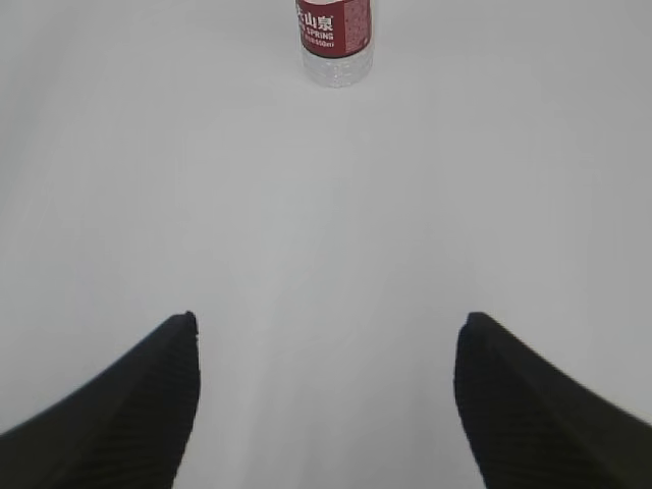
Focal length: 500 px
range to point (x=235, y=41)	19.6 in.
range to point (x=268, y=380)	12.5 in.
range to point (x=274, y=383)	12.5 in.
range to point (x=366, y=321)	13.1 in.
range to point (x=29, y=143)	17.3 in.
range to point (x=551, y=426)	3.0 in.
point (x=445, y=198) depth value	15.0 in.
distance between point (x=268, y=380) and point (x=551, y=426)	10.3 in.
